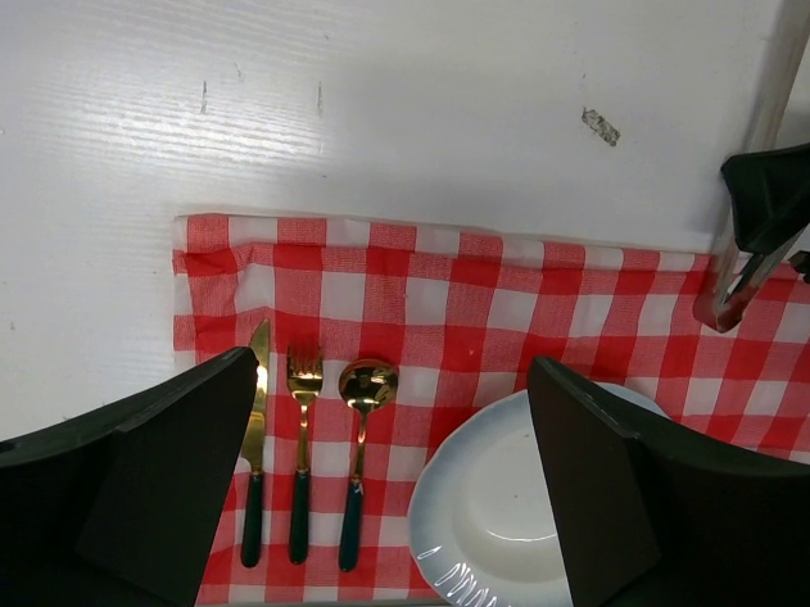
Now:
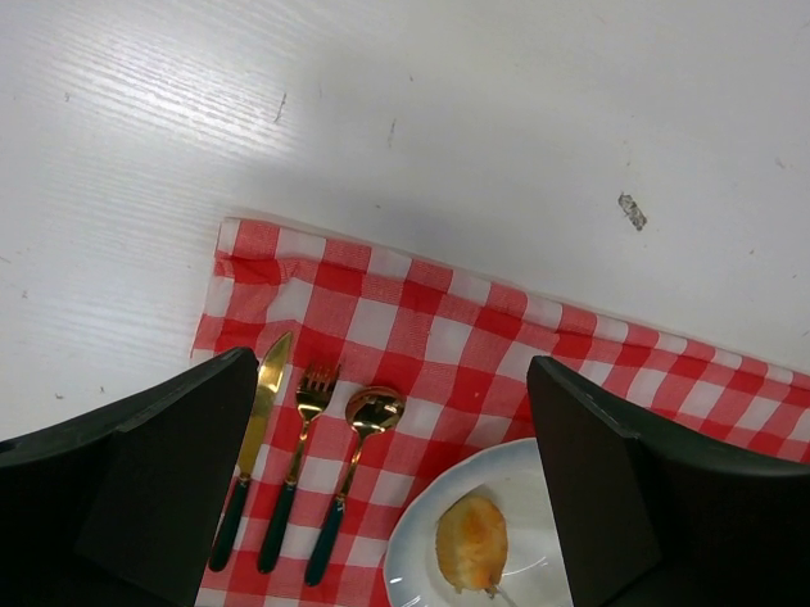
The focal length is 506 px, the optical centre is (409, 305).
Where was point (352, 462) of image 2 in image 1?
[359, 442]
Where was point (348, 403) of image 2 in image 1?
[339, 382]
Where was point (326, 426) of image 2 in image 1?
[325, 409]
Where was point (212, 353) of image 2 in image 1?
[196, 353]
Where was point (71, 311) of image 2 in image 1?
[57, 335]
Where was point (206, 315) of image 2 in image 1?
[176, 315]
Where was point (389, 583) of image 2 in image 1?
[417, 559]
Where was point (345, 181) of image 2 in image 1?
[285, 157]
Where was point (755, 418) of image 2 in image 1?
[794, 330]
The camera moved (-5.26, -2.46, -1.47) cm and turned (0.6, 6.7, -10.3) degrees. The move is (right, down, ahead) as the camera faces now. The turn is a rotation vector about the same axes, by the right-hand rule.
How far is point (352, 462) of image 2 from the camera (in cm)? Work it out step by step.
Match in image 1: (359, 442)
Lens distortion: small
Without the rotation = (359, 442) rotated by (-0.6, -6.7, 10.3) degrees = (273, 434)
Shift in x = 273 - 352 = -79 px
Pixels from centre = 273 - 409 = -136 px
Depth = (focal length × move right - pixels from centre × move ahead) / shift = (506 × (-5.26) - (-136) × (-1.47)) / (-79) = (-2661.56 - 199.92) / (-79) = -2861.48 / (-79) = 36.2 cm
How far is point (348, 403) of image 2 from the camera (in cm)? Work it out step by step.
Match in image 1: (339, 382)
Lens distortion: small
Without the rotation = (339, 382) rotated by (-0.6, -6.7, 10.3) degrees = (264, 370)
Shift in x = 264 - 348 = -84 px
Pixels from centre = 264 - 409 = -145 px
Depth = (focal length × move right - pixels from centre × move ahead) / shift = (506 × (-5.26) - (-145) × (-1.47)) / (-84) = (-2661.56 - 213.15) / (-84) = -2874.71 / (-84) = 34.2 cm
